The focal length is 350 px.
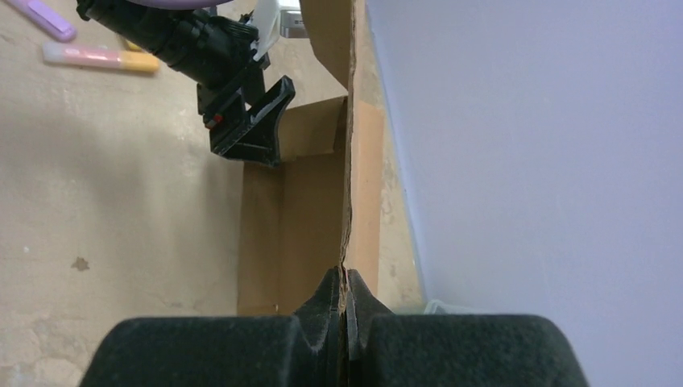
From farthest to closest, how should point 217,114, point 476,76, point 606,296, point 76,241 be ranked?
1. point 476,76
2. point 606,296
3. point 76,241
4. point 217,114

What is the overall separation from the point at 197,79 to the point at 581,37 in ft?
1.887

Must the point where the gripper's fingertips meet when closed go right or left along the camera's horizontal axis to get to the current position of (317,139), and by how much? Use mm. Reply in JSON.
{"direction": "left", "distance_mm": 32}

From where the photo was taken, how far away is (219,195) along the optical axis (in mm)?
501

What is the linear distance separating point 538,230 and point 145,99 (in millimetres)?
644

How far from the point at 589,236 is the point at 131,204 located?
66.4 centimetres

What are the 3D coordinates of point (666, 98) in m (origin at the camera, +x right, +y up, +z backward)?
(0.443, 0.138, -0.481)

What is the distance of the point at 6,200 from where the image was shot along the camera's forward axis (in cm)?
35.6

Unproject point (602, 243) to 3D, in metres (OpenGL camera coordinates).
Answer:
(0.395, -0.071, -0.538)

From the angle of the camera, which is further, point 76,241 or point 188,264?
point 188,264

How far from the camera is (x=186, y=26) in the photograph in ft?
0.906

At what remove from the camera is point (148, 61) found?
45.9cm

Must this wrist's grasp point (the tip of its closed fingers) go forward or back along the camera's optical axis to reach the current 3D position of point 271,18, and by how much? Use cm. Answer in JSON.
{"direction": "forward", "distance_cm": 14.6}

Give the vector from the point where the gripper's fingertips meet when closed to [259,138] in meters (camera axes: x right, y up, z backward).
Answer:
(-0.086, 0.086, -0.201)

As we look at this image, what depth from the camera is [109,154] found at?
423 mm

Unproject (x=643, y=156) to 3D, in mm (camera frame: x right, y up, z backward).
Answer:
(427, 61, -499)

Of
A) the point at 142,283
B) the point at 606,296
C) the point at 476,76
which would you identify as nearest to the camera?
the point at 142,283

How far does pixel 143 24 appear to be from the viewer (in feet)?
0.865

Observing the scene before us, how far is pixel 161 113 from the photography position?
1.549ft

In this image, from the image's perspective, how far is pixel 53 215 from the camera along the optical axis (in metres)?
0.377

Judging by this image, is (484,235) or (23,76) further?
(484,235)

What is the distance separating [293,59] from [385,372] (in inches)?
26.54

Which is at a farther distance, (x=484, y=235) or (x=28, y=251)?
(x=484, y=235)

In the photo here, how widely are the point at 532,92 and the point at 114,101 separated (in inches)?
25.12

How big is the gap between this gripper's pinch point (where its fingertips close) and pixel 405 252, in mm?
604

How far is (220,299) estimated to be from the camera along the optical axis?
0.472 m

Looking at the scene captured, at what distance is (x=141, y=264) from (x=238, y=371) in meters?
0.463
